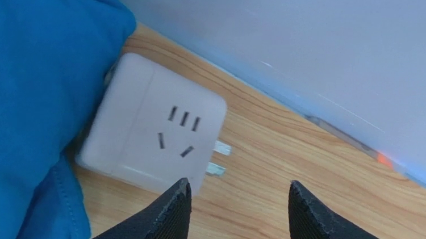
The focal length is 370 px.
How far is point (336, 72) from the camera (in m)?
0.224
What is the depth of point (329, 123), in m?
0.301
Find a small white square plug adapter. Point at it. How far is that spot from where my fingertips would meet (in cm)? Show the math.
Where the fingertips would meet: at (238, 191), depth ≈ 14.9 cm
Small white square plug adapter: at (153, 127), depth ≈ 19.5 cm
Forward = object depth − fingertip depth = 19.5 − 14.9 = 4.6 cm
Right of the fingertips ≈ -4.5 cm
Down from the fingertips ≈ -2.8 cm
Straight-line distance = √(forward² + right² + down²) = √(4.6² + (-4.5)² + (-2.8)²) = 7.0 cm
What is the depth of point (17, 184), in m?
0.149
